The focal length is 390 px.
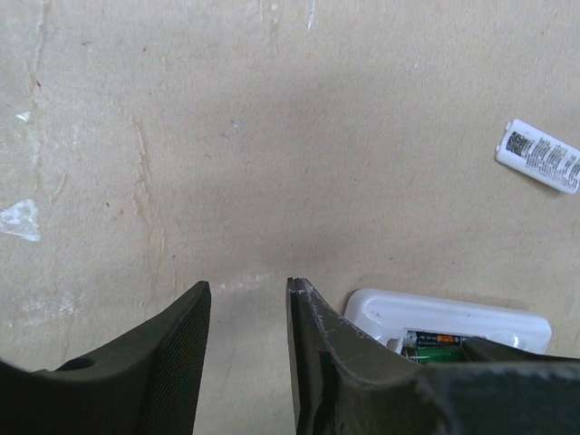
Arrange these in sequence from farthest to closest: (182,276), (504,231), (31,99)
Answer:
(504,231)
(182,276)
(31,99)

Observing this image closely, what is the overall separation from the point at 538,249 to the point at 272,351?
6.73 inches

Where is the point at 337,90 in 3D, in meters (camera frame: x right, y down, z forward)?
(0.022, -0.059, 0.182)

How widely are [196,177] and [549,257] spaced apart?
0.217m

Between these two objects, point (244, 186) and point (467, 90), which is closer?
point (244, 186)

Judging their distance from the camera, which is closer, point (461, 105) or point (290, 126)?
point (290, 126)

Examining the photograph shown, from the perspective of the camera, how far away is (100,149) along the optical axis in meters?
0.157

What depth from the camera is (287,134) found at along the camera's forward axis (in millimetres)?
179

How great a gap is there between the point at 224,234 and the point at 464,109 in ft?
0.454

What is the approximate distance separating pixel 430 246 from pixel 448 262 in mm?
16

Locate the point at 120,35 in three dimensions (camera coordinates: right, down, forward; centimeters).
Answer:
(-6.7, -7.2, 15.2)

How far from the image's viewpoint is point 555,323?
0.256 meters

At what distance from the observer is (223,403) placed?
0.646 feet

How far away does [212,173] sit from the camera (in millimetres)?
173

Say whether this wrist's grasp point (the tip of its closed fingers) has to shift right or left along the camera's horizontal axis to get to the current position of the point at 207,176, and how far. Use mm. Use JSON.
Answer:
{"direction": "left", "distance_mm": 23}

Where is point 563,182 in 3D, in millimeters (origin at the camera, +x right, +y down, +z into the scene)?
(153, -20, 223)

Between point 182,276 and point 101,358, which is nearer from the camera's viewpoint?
point 101,358

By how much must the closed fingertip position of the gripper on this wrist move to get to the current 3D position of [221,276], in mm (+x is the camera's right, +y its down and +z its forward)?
(-19, 3, 36)

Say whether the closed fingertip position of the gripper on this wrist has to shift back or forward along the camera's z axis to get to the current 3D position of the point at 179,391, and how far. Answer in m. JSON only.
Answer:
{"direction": "back", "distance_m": 0.056}

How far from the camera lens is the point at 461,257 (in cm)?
22.3

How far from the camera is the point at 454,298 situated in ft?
0.745

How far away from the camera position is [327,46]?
17.7cm

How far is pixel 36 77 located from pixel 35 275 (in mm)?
81

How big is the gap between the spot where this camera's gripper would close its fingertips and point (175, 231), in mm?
49

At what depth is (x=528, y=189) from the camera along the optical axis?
22.7cm

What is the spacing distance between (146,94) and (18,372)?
0.142 metres

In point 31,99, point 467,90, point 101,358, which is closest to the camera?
point 101,358
